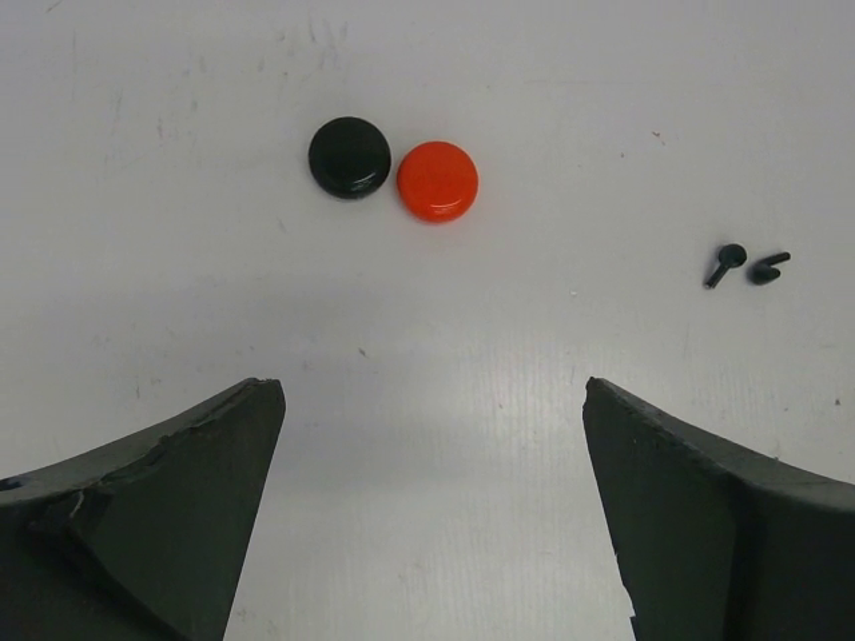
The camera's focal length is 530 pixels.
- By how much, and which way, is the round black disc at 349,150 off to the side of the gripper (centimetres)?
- Left by 4.9 cm
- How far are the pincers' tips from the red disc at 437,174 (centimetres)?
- 19.2 cm
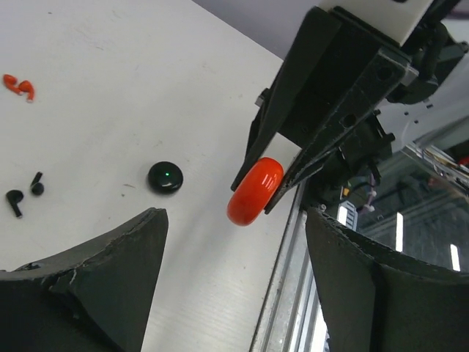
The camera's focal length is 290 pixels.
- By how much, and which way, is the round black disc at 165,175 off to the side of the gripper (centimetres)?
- Left by 9.8 cm
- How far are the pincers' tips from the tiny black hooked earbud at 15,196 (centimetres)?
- 30.0 cm
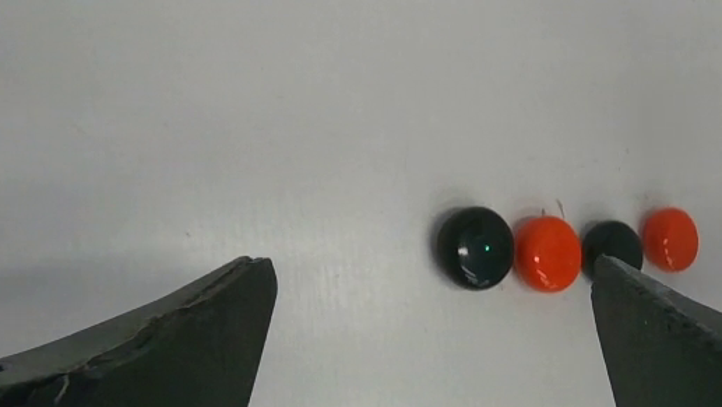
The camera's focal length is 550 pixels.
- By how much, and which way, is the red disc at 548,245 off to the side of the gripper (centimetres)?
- Right by 7.2 cm
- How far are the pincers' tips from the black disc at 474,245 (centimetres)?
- 15.7 cm
